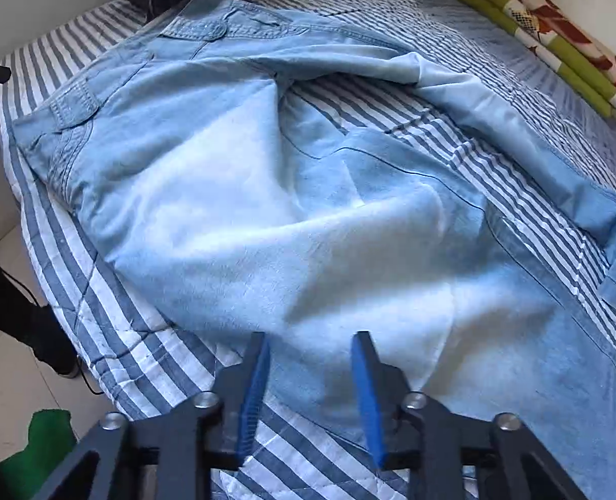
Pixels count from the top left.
**Question:** distance camera the spot at pixel (541, 333)
**Answer:** It's about 8.7 in away.

**Question:** Compute the depth of the jeans at pixel (257, 213) in camera coordinates.
**Answer:** Roughly 7.8 in.

**Question:** how far away is the jeans at pixel (257, 213) from the spot at pixel (150, 389)
**Answer:** Roughly 5.1 in in a straight line.

**Question:** how far away is the spot at pixel (335, 460) from the camera in this shot
**Answer:** Approximately 6.3 in.

